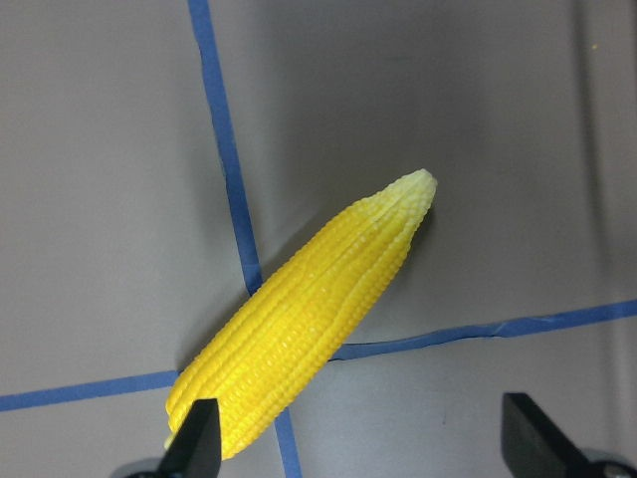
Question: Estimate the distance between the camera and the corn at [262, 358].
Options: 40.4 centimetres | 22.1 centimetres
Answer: 22.1 centimetres

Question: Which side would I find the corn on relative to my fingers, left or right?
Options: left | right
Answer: left

